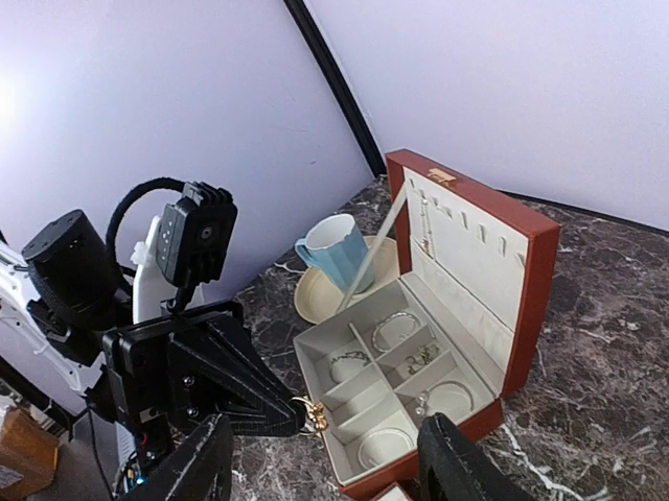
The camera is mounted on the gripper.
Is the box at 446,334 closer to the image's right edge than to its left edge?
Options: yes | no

yes

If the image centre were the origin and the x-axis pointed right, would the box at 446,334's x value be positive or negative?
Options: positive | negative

positive

